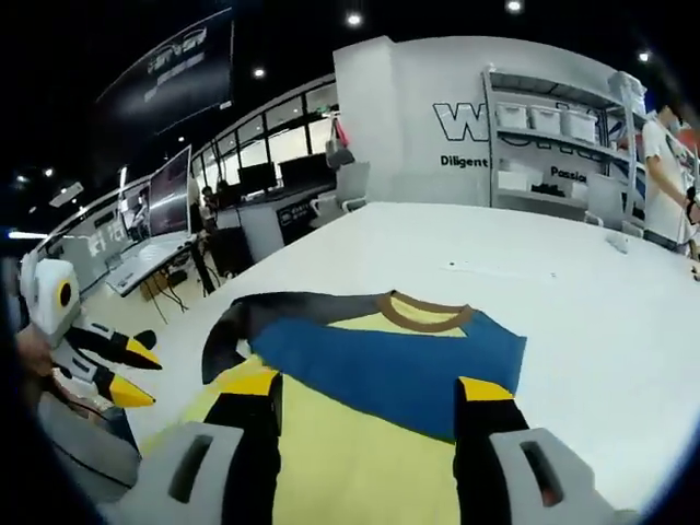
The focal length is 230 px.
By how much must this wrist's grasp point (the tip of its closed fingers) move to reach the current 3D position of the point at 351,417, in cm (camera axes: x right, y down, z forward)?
(-2.3, 8.3, 6.5)

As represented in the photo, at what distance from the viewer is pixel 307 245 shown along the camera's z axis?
652 mm

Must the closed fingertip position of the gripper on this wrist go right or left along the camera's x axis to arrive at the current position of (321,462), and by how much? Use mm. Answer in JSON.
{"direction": "left", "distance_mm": 49}

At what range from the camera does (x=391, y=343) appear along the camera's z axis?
27.3 cm

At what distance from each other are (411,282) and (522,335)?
0.211 meters

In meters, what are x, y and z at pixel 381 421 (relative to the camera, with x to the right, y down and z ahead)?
(0.016, 0.139, 0.185)

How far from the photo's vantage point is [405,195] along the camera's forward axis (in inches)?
43.57

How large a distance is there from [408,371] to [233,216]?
8.511 ft

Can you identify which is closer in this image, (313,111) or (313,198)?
(313,198)

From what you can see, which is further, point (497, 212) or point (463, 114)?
point (463, 114)

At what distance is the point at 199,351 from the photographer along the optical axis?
0.285 metres

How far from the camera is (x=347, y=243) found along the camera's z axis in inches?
24.42

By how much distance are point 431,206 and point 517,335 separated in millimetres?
778

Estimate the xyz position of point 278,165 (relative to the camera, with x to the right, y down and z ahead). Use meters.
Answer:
(-1.485, -1.881, 3.522)

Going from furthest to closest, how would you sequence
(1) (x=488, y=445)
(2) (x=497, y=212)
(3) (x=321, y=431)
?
(2) (x=497, y=212), (3) (x=321, y=431), (1) (x=488, y=445)

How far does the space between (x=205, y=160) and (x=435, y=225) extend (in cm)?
643.7

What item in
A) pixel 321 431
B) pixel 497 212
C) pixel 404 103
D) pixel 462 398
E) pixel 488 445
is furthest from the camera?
pixel 404 103

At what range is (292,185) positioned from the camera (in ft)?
9.396

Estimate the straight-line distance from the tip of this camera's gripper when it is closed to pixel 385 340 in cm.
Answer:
15.6

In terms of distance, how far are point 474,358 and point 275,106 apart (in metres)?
4.584

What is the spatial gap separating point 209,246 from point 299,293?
8.298 ft

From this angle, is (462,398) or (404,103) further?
(404,103)

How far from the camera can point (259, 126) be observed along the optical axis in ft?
11.316

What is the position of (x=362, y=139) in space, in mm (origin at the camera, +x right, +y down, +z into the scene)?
(-12, -1484, 2251)

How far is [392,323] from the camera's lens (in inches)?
12.25

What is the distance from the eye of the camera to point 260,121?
3391 millimetres

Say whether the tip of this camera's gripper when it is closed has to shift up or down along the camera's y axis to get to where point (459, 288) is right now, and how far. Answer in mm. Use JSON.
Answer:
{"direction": "up", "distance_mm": 31}
